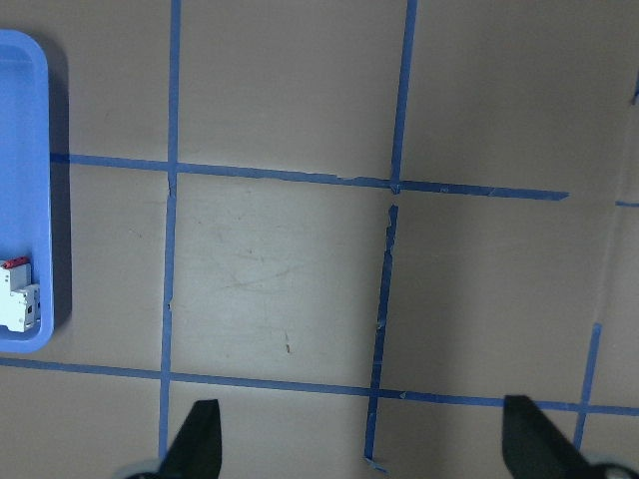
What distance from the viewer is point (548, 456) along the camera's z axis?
0.379ft

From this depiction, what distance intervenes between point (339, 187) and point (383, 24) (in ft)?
0.56

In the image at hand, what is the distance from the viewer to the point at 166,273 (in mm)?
514

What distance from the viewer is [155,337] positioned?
526 millimetres

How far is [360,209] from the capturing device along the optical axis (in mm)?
501

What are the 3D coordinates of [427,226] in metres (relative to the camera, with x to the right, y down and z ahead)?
(0.115, -0.017, 0.503)

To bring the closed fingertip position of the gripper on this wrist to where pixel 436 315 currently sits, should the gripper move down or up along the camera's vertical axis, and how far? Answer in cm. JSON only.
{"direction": "down", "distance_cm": 2.6}

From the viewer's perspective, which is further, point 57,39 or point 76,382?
point 76,382

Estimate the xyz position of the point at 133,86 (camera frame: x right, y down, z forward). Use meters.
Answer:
(-0.198, -0.162, 0.484)

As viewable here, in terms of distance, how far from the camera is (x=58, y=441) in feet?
1.79

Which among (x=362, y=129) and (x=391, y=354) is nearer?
(x=362, y=129)

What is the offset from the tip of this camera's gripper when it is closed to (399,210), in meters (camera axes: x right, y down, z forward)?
(0.072, -0.091, 0.340)

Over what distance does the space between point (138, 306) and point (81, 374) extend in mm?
108

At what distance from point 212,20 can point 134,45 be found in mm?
85

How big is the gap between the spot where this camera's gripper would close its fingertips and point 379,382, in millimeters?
388

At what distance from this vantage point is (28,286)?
50.0cm

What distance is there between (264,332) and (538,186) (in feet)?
1.11

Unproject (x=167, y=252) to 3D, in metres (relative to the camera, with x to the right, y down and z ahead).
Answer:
(-0.171, 0.013, 0.511)

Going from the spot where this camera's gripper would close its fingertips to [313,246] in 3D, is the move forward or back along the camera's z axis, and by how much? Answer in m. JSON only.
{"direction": "forward", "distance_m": 0.347}

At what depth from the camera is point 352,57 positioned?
1.566 ft

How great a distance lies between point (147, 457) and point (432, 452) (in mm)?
337

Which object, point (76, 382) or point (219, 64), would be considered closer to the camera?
point (219, 64)

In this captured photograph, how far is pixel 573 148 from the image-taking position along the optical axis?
488 millimetres

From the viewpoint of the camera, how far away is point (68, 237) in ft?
1.67

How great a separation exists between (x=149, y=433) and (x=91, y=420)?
0.07m
